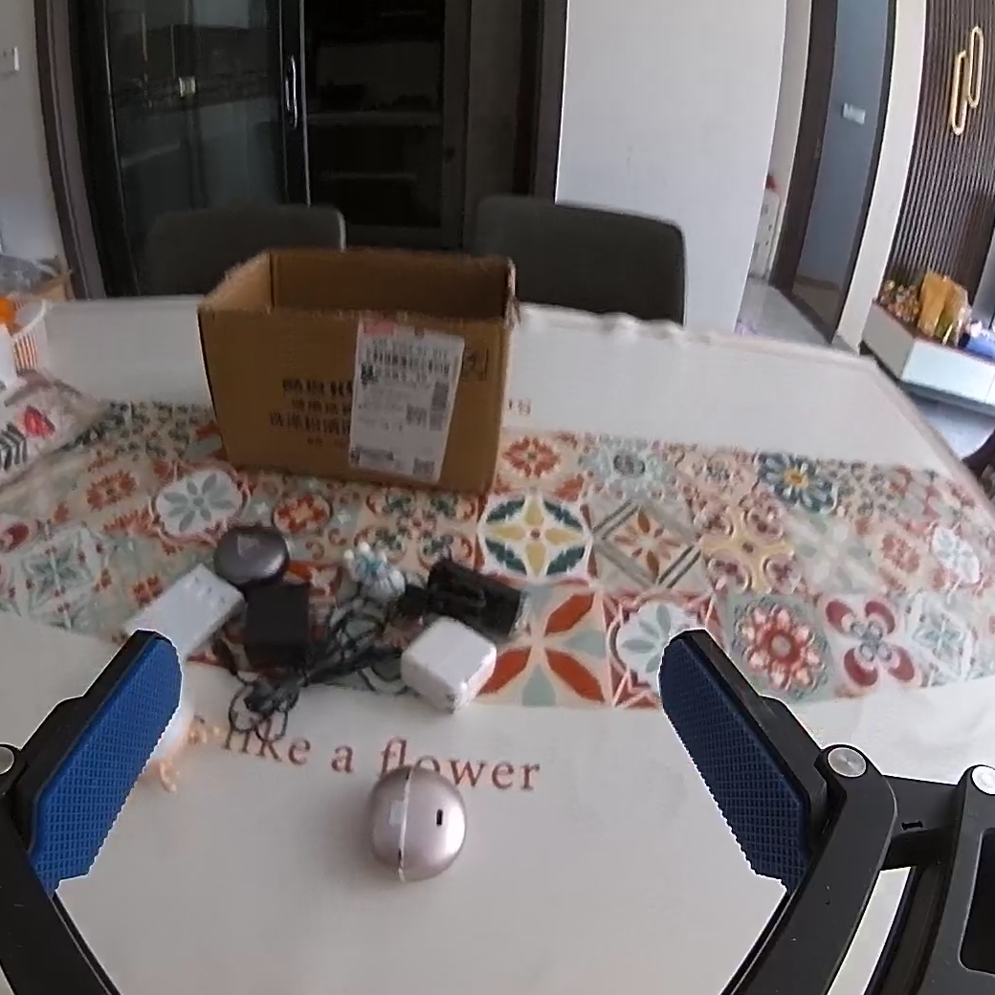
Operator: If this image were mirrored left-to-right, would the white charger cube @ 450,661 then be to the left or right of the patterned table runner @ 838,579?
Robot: right
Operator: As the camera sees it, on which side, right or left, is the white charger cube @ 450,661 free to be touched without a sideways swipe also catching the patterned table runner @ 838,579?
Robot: left
